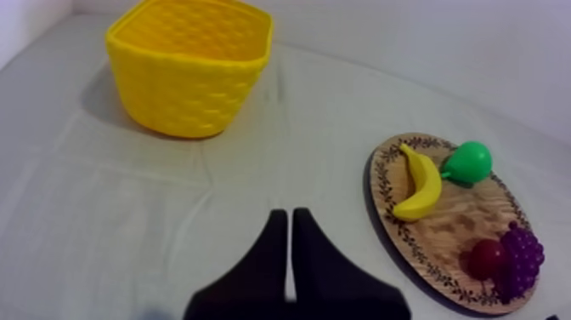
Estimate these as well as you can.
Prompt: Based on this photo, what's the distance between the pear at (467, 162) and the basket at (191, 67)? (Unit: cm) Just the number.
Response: 42

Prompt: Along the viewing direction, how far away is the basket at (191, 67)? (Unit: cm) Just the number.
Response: 32

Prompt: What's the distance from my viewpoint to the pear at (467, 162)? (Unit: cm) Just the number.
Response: 46

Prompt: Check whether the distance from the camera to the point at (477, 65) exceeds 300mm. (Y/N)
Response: Y

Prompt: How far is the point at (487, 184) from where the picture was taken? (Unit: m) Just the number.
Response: 0.50

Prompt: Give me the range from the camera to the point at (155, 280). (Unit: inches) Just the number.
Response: 10

